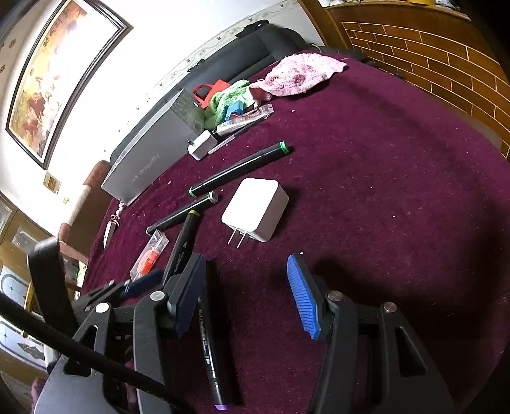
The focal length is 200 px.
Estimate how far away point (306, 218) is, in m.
0.156
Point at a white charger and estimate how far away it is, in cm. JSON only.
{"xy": [204, 143], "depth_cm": 31.4}
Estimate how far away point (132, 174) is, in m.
0.391
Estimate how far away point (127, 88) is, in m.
1.173
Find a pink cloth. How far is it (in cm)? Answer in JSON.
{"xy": [298, 72], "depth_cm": 24.6}
